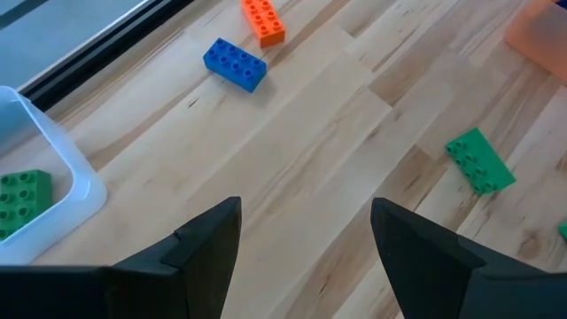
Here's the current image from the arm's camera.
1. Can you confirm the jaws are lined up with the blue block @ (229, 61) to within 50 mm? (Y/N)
N
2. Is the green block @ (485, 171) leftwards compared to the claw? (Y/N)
N
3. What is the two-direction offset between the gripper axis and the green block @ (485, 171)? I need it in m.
right: 0.188 m / down: 0.050 m
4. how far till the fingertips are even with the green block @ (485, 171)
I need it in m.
0.166 m
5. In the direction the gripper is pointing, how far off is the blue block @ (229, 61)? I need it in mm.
236 mm
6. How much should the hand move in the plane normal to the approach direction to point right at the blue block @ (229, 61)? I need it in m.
left: 0.073 m / up: 0.052 m
